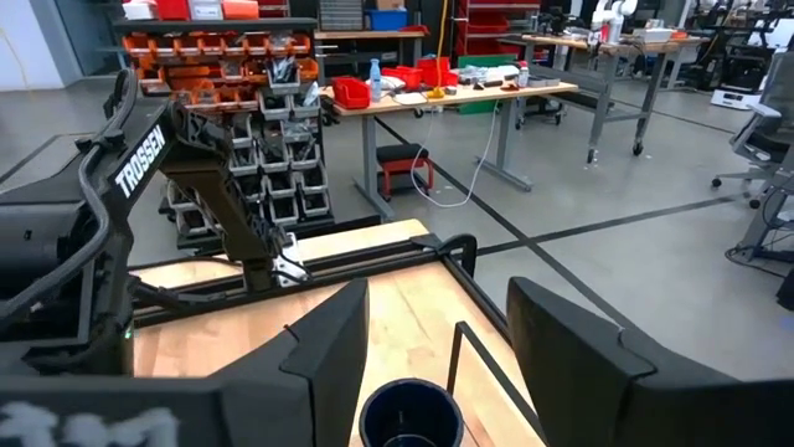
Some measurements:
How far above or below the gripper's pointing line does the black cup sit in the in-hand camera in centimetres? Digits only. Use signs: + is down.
30.4
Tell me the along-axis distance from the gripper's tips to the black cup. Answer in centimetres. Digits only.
24.9
